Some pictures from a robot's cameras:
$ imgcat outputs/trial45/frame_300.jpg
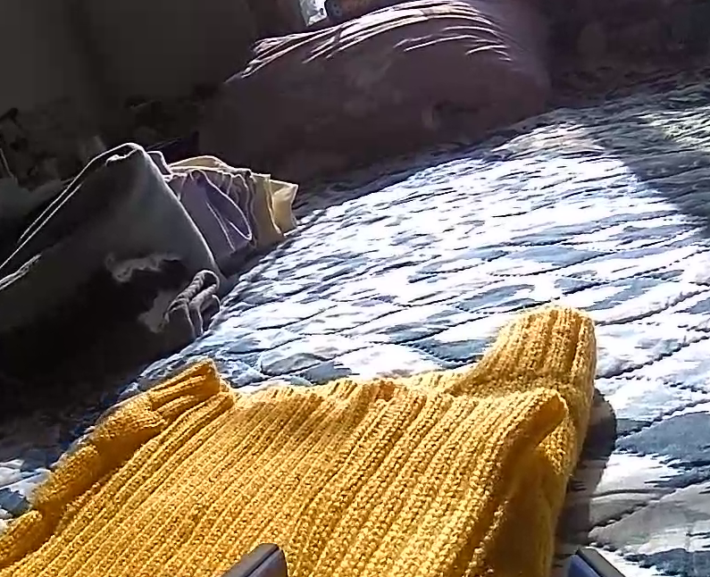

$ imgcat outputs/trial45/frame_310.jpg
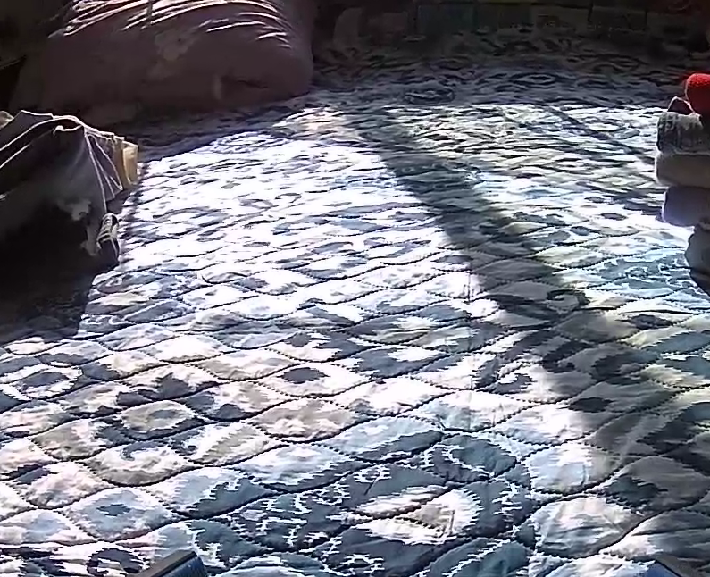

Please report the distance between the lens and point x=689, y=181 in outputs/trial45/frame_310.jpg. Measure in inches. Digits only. 23.2
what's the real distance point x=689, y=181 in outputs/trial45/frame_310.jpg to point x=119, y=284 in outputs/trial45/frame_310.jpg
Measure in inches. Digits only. 23.2
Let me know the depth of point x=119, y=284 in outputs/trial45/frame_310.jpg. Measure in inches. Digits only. 26.8
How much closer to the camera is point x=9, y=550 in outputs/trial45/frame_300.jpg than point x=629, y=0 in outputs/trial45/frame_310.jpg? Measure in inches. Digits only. 58.1
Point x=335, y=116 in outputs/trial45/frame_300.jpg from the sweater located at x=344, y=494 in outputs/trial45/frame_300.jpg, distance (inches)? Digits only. 42.7
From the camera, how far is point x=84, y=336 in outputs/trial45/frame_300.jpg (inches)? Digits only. 20.3
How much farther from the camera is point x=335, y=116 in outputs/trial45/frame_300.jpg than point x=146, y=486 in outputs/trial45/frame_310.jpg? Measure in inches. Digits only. 30.7
